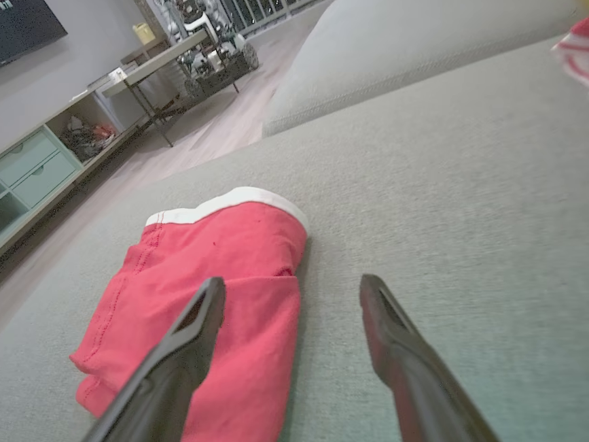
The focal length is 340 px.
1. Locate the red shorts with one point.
[232, 250]
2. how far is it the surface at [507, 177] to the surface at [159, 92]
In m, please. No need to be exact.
3.5 metres
